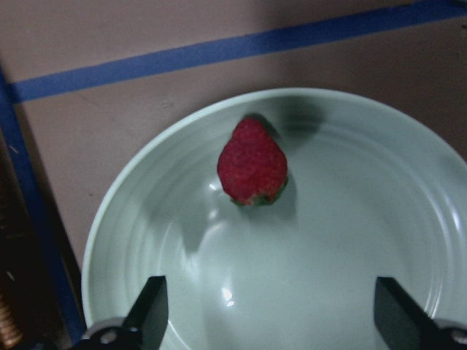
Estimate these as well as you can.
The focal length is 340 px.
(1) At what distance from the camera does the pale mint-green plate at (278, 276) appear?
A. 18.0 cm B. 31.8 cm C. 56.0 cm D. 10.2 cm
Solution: A
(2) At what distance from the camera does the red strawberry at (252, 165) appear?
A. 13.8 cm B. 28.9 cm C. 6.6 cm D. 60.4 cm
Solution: A
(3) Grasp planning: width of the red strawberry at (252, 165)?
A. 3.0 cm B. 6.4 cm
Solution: A
